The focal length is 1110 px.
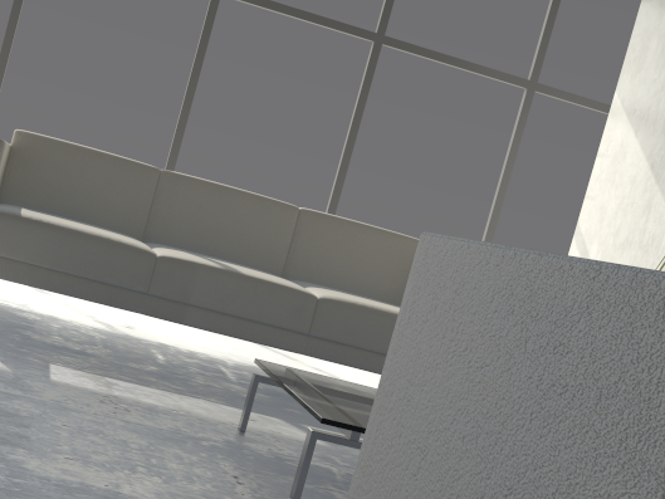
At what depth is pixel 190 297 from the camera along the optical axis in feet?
12.1

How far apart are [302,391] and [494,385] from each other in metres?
1.27

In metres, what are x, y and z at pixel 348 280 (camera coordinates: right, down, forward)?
(0.06, 0.13, 4.44)

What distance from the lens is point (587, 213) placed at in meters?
5.62

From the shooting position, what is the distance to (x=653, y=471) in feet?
3.34

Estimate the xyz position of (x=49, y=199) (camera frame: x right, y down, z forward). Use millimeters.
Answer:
(-1063, -190, 4119)

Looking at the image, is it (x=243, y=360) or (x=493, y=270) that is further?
(x=243, y=360)

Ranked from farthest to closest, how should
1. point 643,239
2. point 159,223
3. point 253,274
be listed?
point 643,239, point 159,223, point 253,274

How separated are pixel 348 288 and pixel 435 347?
2.88 meters

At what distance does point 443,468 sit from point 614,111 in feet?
14.7

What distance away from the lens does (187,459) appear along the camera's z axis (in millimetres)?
2420

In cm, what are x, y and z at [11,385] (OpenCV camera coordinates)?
(-79, 33, 267)

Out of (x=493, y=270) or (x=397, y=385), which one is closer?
(x=493, y=270)

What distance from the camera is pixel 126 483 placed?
207 cm

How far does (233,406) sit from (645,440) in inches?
91.8

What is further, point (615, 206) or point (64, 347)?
point (615, 206)

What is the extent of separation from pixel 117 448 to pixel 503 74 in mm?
4747

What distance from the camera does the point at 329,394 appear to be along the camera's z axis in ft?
8.84

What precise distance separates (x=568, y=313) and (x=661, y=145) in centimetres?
412

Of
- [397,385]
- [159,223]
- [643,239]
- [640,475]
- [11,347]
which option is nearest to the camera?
[640,475]

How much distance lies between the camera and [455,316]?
153 centimetres

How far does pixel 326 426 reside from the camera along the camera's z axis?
3404 millimetres

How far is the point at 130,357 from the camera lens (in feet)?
12.0
